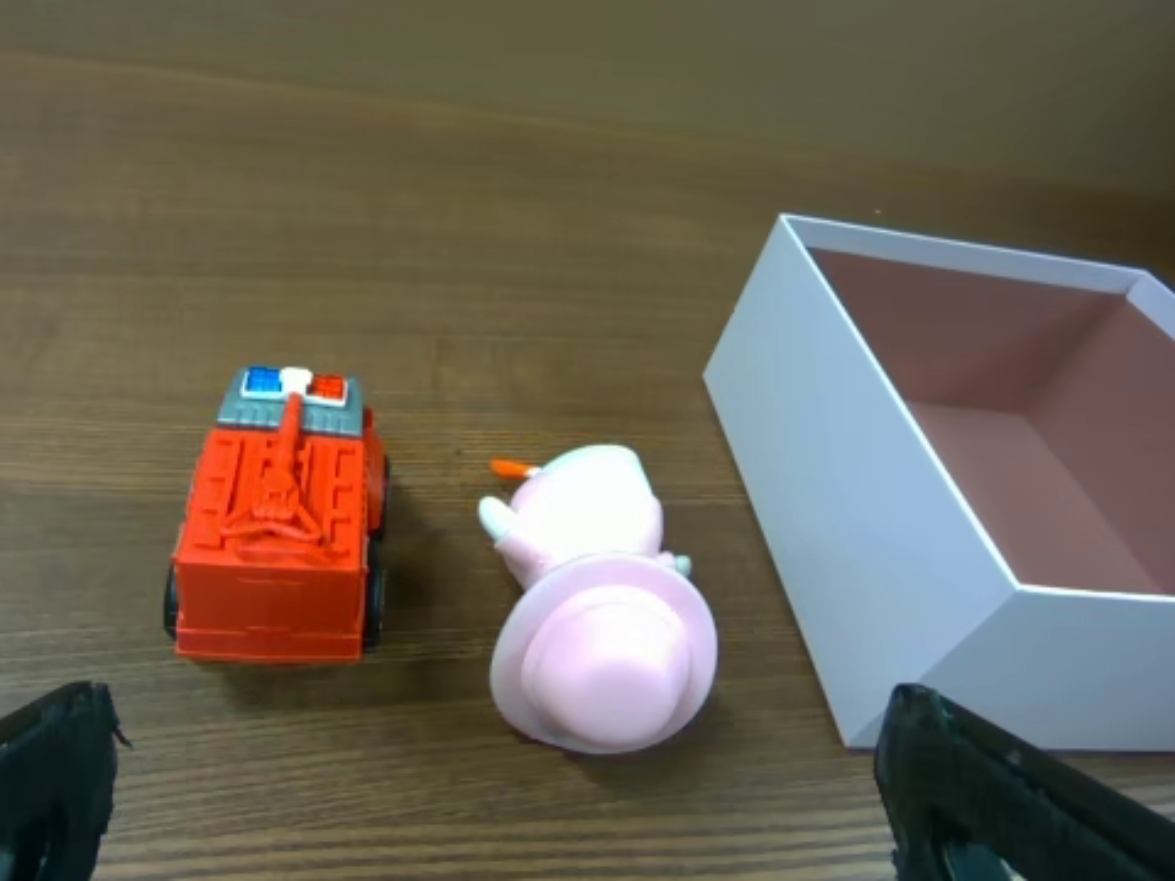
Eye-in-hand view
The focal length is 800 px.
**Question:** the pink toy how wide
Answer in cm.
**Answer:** 5.2

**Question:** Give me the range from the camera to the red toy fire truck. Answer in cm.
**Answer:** 20.3

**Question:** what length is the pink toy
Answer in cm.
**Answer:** 9.9

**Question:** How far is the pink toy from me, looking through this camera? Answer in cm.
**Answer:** 21.4

